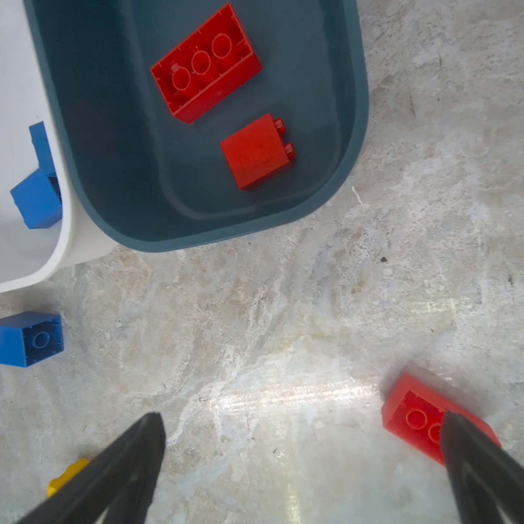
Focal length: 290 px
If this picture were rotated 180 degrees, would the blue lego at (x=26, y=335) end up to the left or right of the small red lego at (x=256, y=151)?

Right.

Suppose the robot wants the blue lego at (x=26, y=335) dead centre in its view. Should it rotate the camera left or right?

Left.

